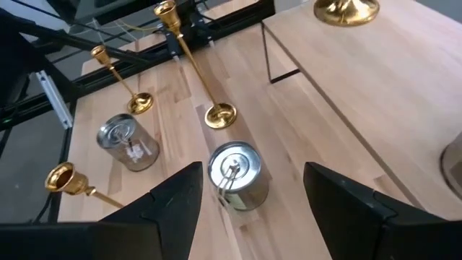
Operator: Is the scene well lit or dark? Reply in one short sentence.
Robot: The scene is well lit, with the tabletop clearly visible.
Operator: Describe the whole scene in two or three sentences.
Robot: A light wooden tabletop holds several shiny gold candlesticks and silver metal canisters with wire clasps. Black gripper fingers reach in from the bottom edge, and a dark metal frame runs across the upper left.
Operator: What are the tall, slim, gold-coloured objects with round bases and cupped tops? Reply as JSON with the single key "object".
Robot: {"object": "candlesticks"}
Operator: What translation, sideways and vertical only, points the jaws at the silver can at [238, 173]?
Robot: 0.8 cm to the left, 10.6 cm down
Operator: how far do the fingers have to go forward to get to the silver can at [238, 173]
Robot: 17.6 cm
